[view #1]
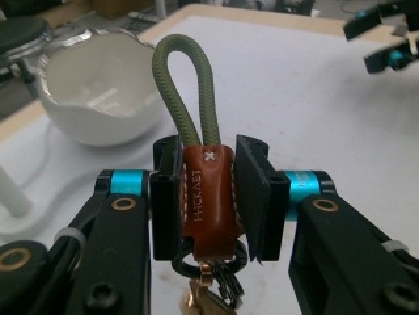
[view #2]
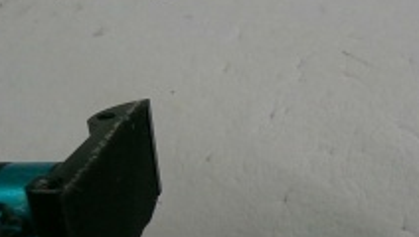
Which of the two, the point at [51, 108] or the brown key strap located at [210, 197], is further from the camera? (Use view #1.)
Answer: the point at [51, 108]
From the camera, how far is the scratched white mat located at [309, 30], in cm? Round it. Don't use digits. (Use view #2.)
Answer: eighteen centimetres
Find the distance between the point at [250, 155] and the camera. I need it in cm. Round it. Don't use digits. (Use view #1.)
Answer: nine centimetres
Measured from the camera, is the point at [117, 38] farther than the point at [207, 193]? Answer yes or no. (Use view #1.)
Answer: yes
